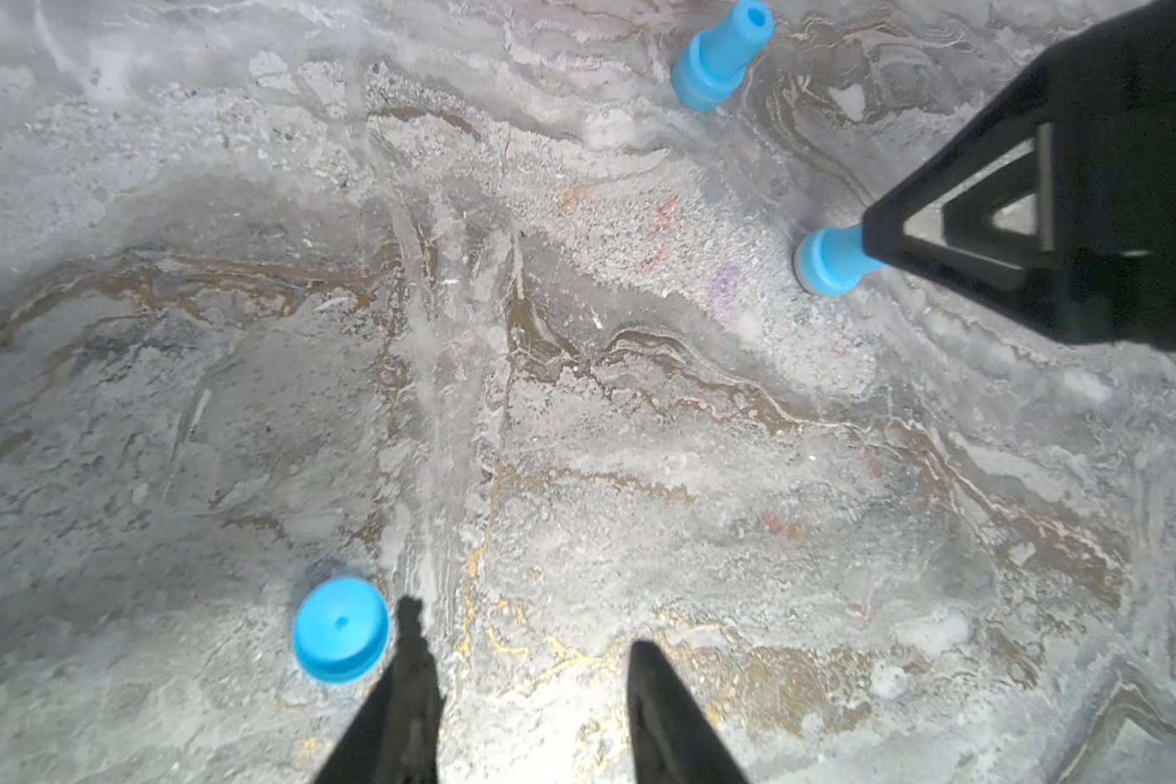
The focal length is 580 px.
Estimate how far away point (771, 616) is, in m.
0.208
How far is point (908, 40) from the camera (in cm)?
28.3
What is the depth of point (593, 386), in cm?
20.3
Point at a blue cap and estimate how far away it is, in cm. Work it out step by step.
Location: (341, 627)
Opposite edges: (294, 626), (388, 635)
Apparent size = sqrt((388 - 294)^2 + (635 - 626)^2) = 94 px
Real size ≈ 2.6 cm
Depth = focal length * real size / apparent size = 580 * 2.6 / 94 = 16.0 cm
